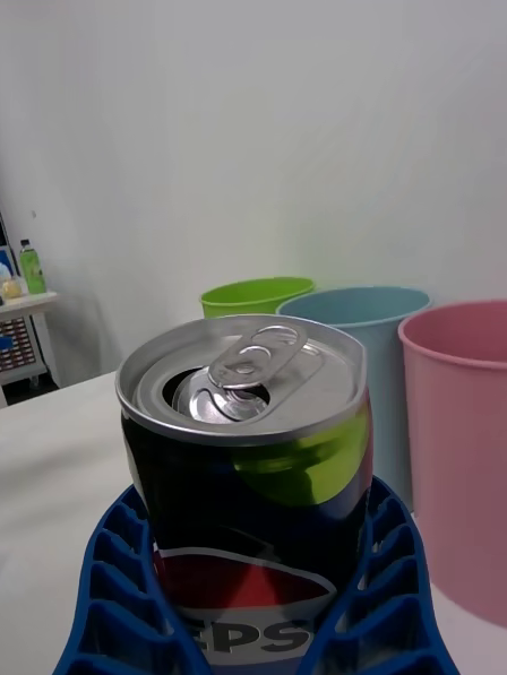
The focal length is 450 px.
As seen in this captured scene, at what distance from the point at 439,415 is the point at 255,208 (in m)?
0.520

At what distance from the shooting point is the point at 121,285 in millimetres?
1419

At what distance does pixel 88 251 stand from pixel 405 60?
1368mm

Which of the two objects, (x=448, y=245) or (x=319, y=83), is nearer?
(x=448, y=245)

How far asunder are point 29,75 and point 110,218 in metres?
0.753

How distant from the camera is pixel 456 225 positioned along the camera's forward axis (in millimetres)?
470

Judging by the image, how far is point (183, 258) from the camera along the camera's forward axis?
1.014 metres

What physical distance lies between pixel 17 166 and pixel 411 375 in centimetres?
243.0

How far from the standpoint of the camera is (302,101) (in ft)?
1.950

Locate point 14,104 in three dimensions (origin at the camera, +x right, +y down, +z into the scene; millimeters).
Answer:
(-1048, -1022, 1907)

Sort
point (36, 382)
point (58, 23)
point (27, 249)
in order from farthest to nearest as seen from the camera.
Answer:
point (36, 382) > point (27, 249) > point (58, 23)

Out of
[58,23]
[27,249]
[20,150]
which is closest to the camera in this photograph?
[58,23]

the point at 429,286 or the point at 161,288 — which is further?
the point at 161,288

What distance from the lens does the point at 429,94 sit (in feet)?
1.486

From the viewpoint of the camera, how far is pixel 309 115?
1.943ft

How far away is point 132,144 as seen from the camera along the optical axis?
1.058 m

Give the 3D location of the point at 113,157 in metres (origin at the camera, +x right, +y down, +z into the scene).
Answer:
(-0.374, -0.482, 1.176)

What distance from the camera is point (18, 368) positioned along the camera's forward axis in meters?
3.452

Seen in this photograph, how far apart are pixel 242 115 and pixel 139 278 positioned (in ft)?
2.225

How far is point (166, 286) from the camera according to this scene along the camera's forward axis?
3.727ft

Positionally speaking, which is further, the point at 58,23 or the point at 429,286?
the point at 58,23

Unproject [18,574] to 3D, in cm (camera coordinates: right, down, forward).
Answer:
(-24.6, 24.9, 46.2)

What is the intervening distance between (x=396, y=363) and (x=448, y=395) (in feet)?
0.323
